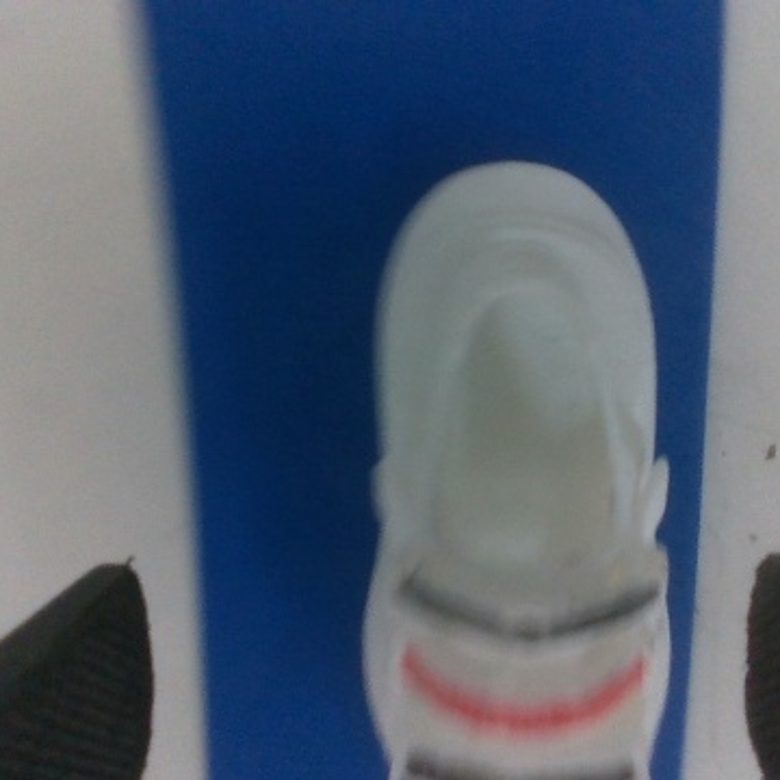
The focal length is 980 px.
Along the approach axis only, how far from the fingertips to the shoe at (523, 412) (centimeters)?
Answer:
5.3cm.
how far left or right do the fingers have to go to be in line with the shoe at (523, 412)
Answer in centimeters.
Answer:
Right: 1.4cm.
